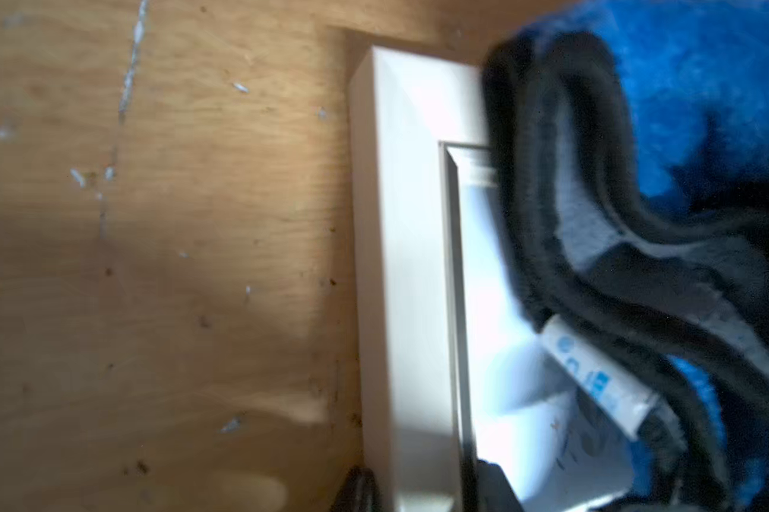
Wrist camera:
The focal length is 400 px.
Input: pointing at the blue fluffy cloth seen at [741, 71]: required horizontal and vertical move
Output: 7.2 centimeters to the right; 8.2 centimeters up
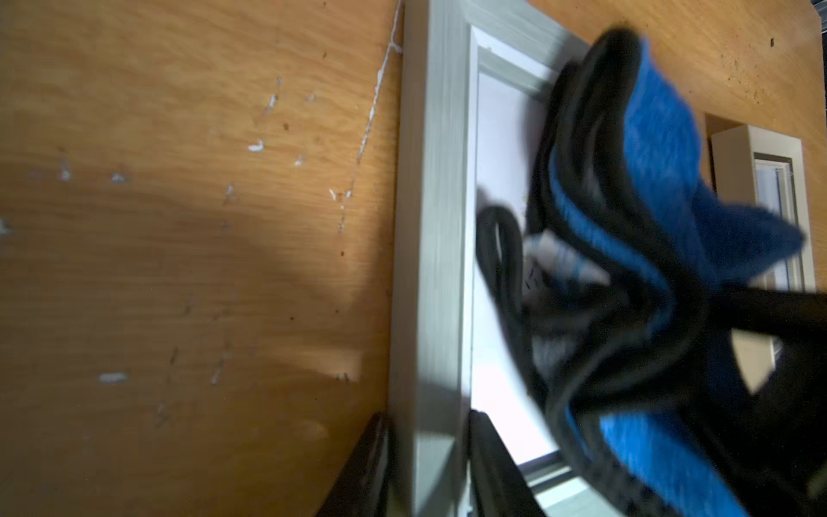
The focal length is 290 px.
Input: pointing at the fluffy blue cloth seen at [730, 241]: required horizontal and vertical move
Output: 11.2 centimeters to the right; 4.6 centimeters up
